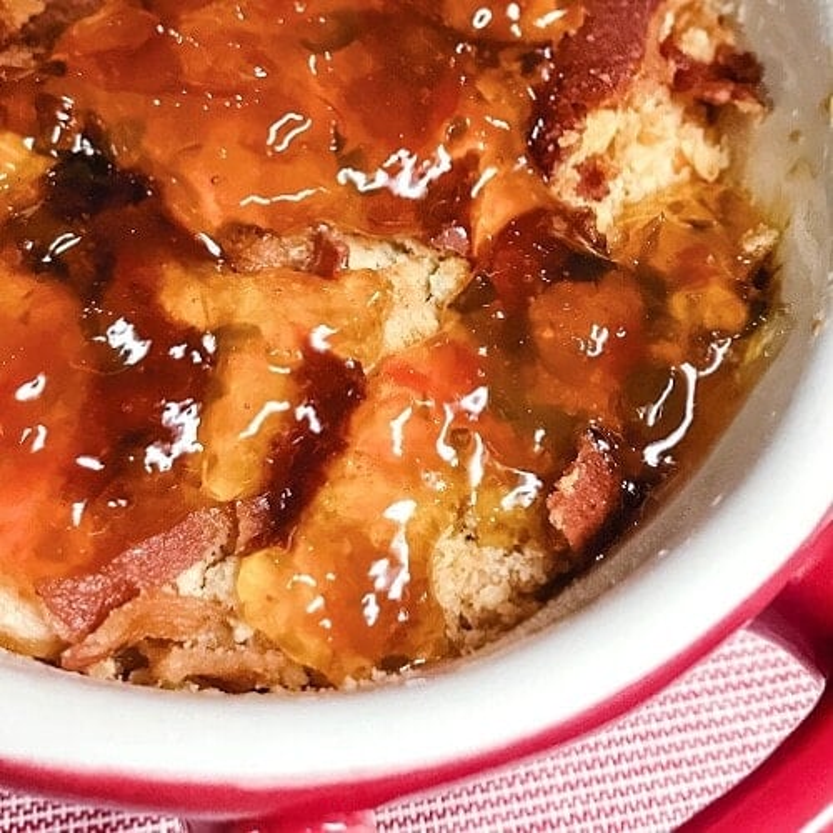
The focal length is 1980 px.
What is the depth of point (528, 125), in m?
0.272
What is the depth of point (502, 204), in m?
0.267
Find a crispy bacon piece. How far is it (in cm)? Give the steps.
Position in the image: (134, 572)
Opposite edges: (52, 618), (232, 518)
Span in pixels = √((232 − 52)² + (618 − 518)²) = 206 px
Real span ≈ 2.6 cm
Distance from the camera = focal length × real span / span in pixels = 1980 × 2.6 / 206 = 25.0 cm
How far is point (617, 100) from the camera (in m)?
0.273
